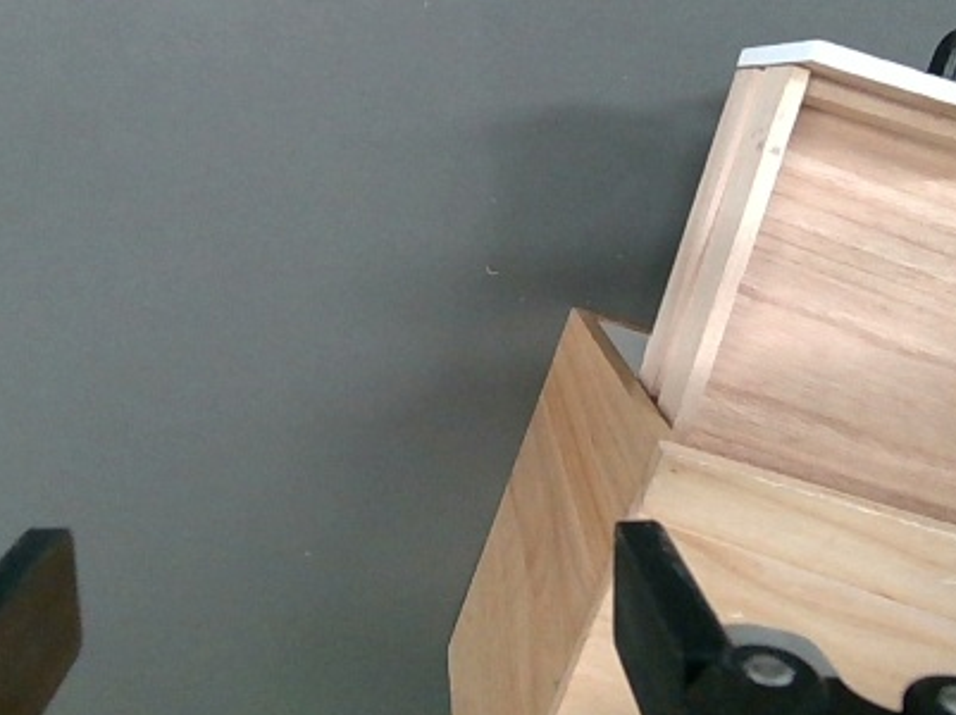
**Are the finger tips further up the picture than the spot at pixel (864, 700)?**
yes

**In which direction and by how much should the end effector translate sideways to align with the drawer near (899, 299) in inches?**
right: 9.9

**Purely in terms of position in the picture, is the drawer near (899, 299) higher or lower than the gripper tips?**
higher

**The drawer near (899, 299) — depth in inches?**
17.7

